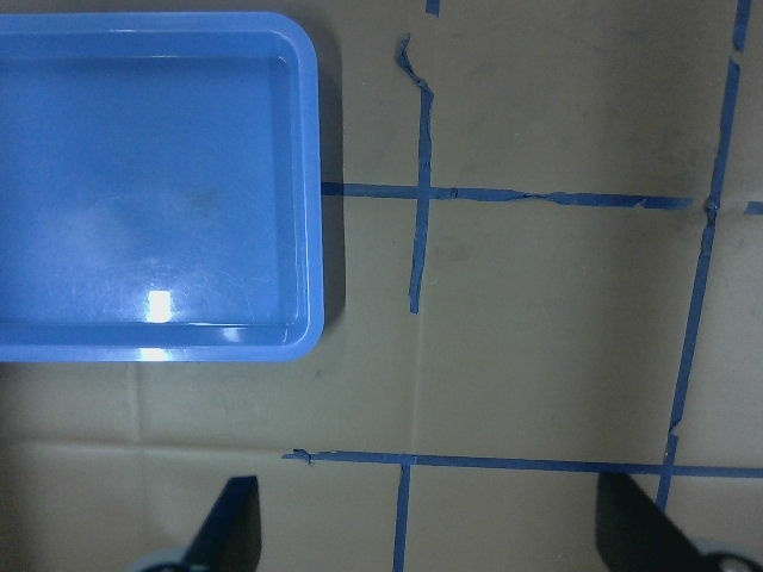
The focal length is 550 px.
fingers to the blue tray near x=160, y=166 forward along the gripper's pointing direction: 0.304 m.
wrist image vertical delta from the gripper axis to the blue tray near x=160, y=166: 0.122 m up.
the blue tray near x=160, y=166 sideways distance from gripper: 0.194 m to the left.
